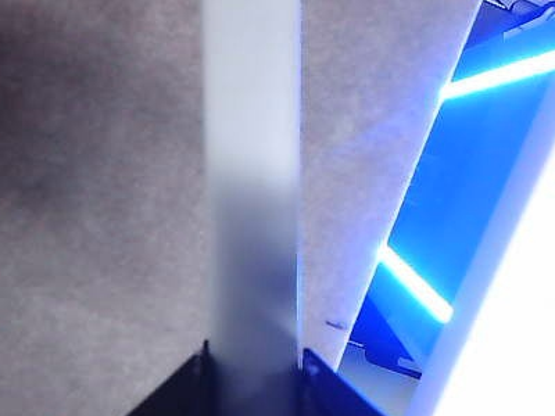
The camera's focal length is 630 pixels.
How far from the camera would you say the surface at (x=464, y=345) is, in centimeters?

27.3 centimeters

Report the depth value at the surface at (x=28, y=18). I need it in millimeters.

225 millimeters

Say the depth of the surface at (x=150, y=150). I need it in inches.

9.4 inches

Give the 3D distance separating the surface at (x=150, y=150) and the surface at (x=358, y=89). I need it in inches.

3.3 inches

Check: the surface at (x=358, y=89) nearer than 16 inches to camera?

Yes

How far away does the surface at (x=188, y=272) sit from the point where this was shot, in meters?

0.248 meters

